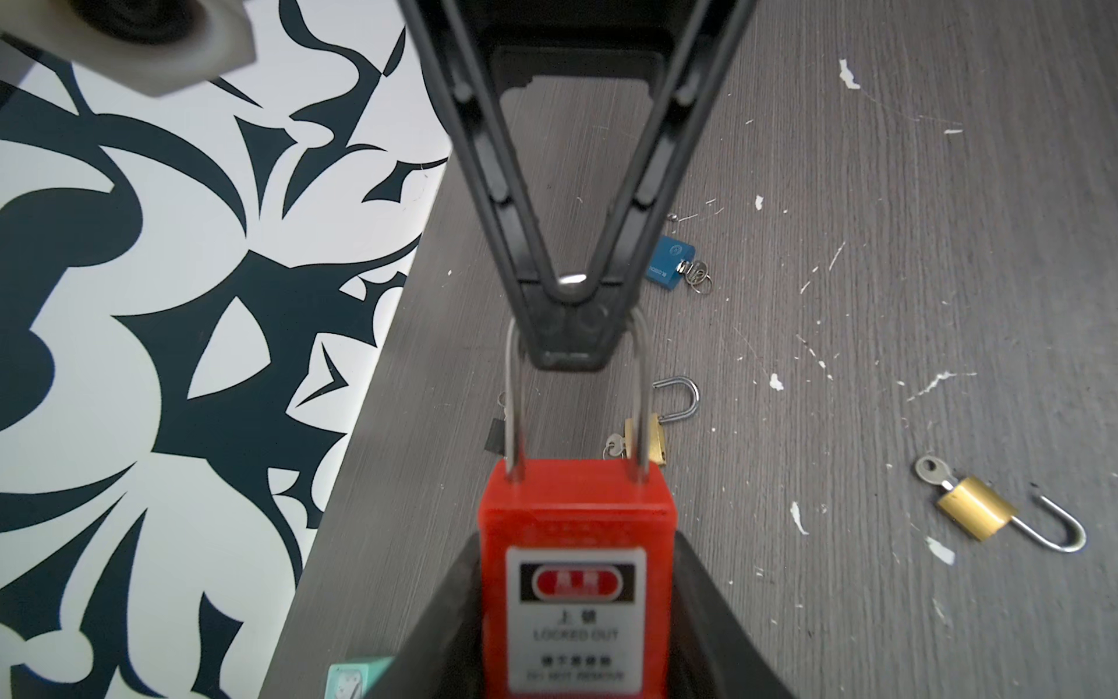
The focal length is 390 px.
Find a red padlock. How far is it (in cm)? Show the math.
Pixel: (576, 515)
Edge pixels: (480, 505), (673, 502)
Size in pixels = sqrt((673 - 480)^2 + (505 - 502)^2) = 193 px
Actual size ≈ 3.8 cm
Depth = focal length * actual size / size in pixels = 390 * 3.8 / 193 = 7.7 cm
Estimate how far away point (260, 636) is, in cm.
48.5
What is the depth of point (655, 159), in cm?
7.0
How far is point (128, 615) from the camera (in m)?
0.402
